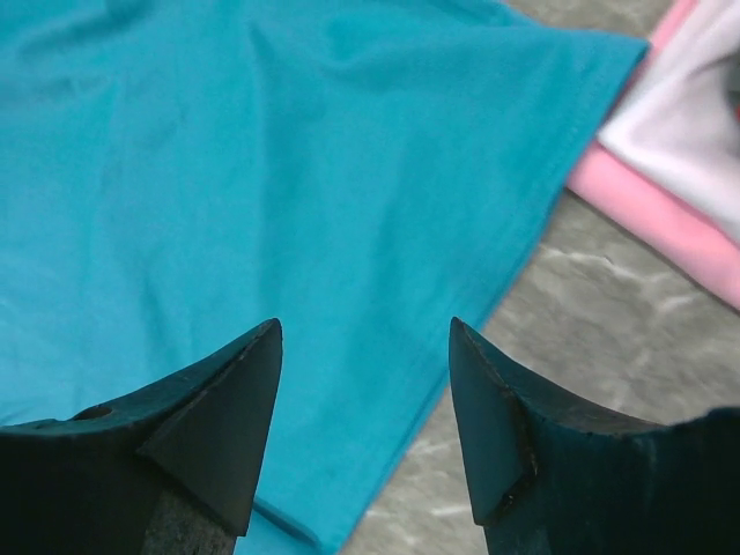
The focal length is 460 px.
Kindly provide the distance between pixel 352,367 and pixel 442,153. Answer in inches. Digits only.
5.2
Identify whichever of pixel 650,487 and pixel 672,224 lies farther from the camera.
pixel 672,224
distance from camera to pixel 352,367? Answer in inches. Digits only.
10.5
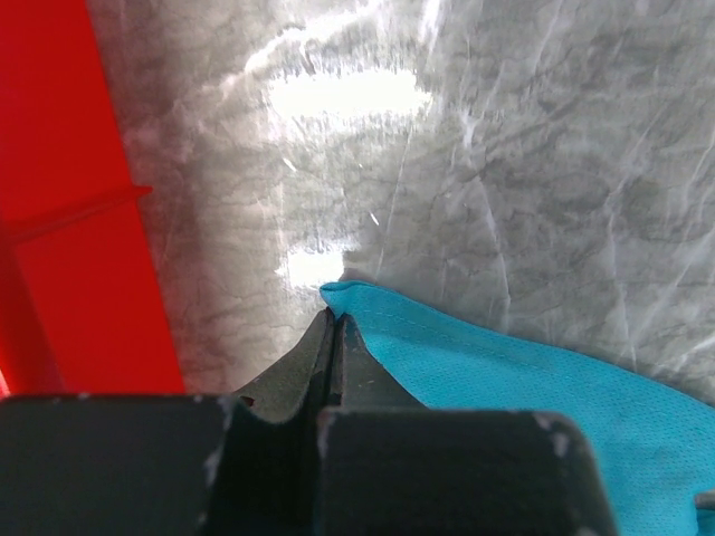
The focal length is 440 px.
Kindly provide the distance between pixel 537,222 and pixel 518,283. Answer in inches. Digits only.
0.8
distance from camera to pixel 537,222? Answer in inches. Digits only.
5.2
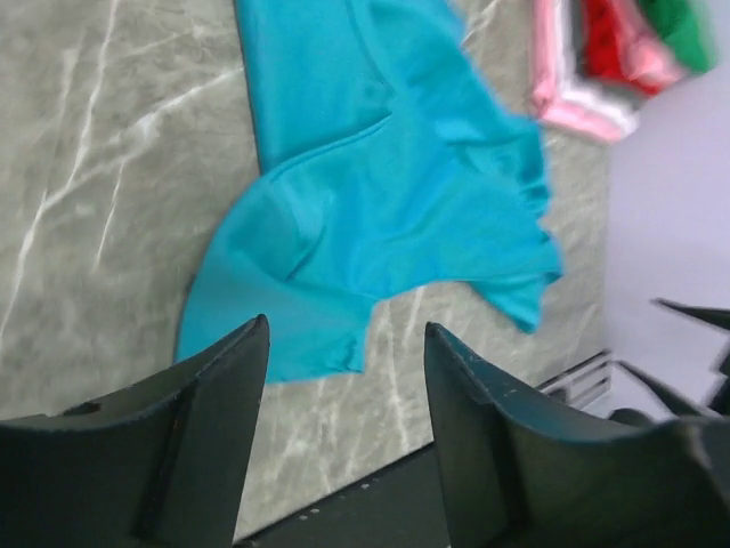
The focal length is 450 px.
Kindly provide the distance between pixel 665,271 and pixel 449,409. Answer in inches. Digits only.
29.4
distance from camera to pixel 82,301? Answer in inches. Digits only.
8.8
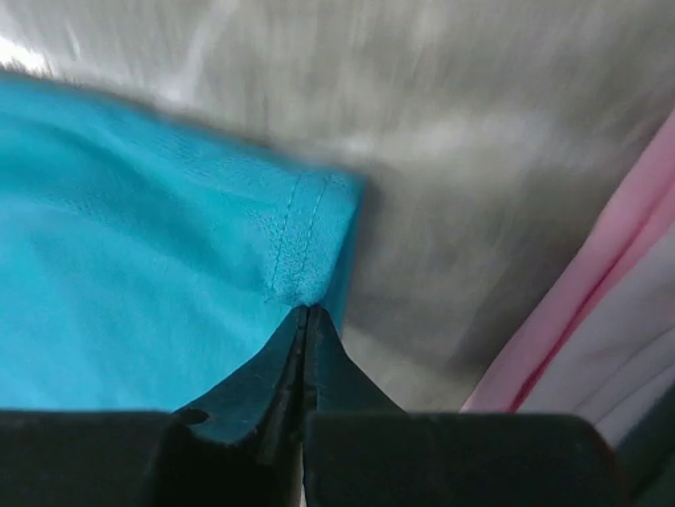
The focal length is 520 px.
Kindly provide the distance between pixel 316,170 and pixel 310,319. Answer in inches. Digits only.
1.6
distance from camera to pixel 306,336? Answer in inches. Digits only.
4.9
